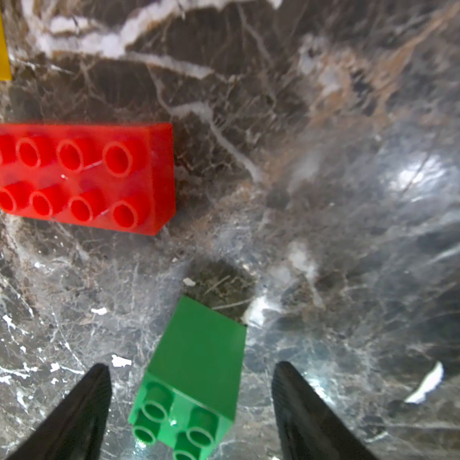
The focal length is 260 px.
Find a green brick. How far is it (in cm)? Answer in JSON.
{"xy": [184, 408], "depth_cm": 8.4}
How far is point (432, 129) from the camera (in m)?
0.07
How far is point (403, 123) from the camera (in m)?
0.07
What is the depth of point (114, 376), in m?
0.16
